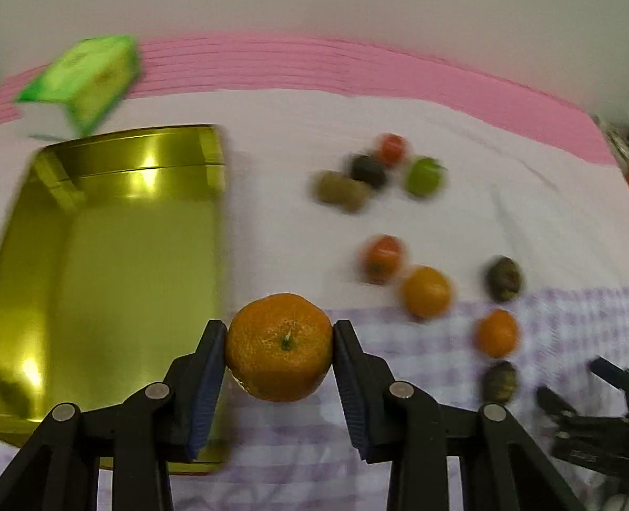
**What distance is pixel (511, 188) from the camera at?**
Pixel (511, 188) sits about 317mm away.

**depth from camera for pixel (197, 169)**
257mm.

**Estimate how far from the lens pixel (497, 396) is.**
Maybe 196mm.

**Given pixel (358, 43) and pixel (444, 185), return the one closer to the camera.**
Pixel (444, 185), I think.

**Based on this photo, what's the distance between pixel (444, 185) and pixel (486, 346)?**
I get 161mm.

**From the camera's point of view, is pixel (486, 346) or pixel (501, 38) farther away?**
The farther one is pixel (501, 38).

**Distance of pixel (501, 38) relative to pixel (497, 396)?**
About 530mm.

